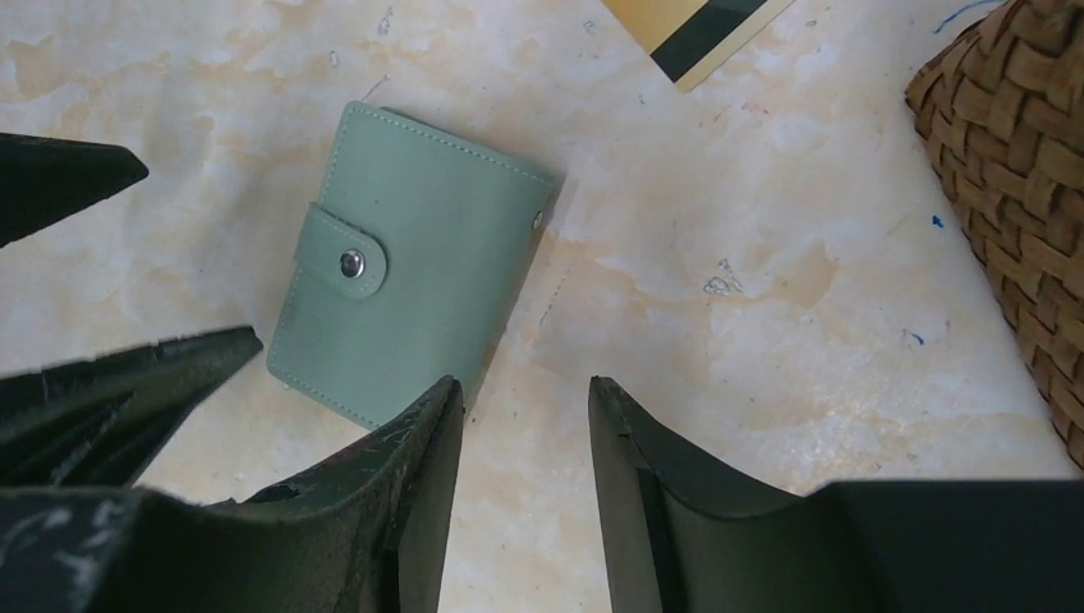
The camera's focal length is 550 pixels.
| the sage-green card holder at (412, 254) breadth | 3.1 in |
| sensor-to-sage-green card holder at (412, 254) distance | 7.3 in |
